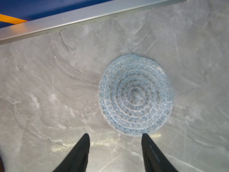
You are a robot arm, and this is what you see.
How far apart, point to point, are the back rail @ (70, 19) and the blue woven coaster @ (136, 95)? 16.5 centimetres
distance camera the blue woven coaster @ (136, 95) 13.6 centimetres
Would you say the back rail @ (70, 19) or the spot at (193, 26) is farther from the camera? The back rail @ (70, 19)
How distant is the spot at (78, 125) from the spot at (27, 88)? 10.1 centimetres
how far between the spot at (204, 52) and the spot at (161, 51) 5.9 centimetres
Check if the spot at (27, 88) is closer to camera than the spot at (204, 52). No
